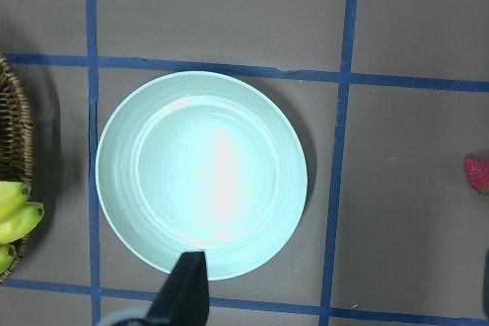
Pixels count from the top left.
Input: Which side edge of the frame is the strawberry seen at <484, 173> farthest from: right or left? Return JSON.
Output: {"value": "left"}
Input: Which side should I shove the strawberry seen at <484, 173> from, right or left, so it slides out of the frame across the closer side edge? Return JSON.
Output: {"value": "left"}
